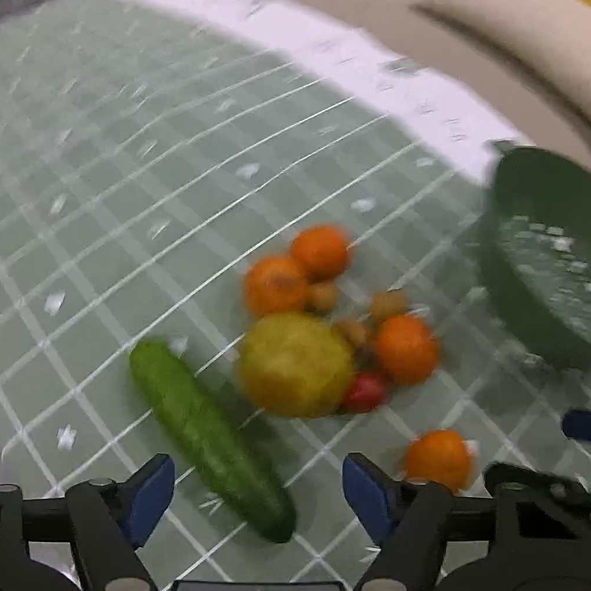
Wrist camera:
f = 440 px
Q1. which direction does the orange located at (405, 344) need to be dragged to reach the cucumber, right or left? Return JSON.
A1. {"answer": "left"}

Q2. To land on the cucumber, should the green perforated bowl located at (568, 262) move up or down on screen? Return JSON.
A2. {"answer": "down"}

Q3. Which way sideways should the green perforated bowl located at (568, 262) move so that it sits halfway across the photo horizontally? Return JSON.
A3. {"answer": "left"}

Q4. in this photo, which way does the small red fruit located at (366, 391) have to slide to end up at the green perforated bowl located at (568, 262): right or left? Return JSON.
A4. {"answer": "right"}

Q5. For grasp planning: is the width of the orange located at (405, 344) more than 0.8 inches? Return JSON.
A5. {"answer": true}

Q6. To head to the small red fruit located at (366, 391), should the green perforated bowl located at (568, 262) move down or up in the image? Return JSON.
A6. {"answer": "down"}

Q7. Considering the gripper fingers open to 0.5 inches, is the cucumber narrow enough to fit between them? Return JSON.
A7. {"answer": false}

